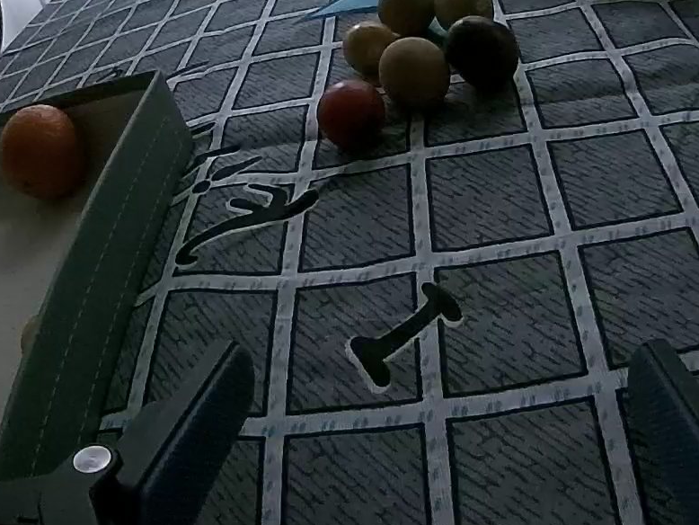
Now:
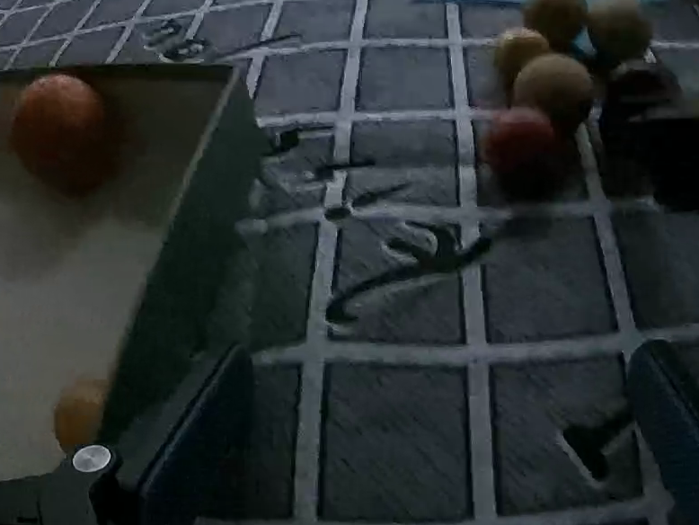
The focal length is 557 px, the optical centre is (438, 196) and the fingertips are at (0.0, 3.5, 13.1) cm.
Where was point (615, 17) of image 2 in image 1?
out of view
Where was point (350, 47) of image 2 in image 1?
[241, 64]
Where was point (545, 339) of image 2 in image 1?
[349, 266]
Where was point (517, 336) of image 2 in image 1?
[325, 265]
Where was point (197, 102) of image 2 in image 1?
[126, 107]
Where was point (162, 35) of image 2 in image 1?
[108, 79]
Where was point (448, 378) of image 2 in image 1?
[261, 300]
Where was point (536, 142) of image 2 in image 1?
[353, 107]
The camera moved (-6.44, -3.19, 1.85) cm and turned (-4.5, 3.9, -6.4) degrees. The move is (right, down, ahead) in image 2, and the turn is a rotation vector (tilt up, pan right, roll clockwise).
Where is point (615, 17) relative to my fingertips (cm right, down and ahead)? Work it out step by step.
In image 1: out of view, so can't triangulate
Depth by eye: about 19.2 cm
Right of the camera: about 6.6 cm
Down from the camera: about -6.6 cm
From the fingertips = (right, down, depth) - fingertips = (6.6, -6.6, 19.2) - (0.0, 3.5, 13.1) = (6.6, -10.1, 6.1) cm
Between the fingers? no
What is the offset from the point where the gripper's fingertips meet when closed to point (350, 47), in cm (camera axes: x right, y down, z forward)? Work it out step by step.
In image 1: (241, 64)
Lens distortion: too large to triangulate
Depth by eye: about 21.2 cm
Right of the camera: about -3.5 cm
Down from the camera: about -5.9 cm
From the fingertips = (right, down, depth) - fingertips = (-3.5, -5.9, 21.2) - (0.0, 3.5, 13.1) = (-3.5, -9.4, 8.1) cm
Between the fingers? no
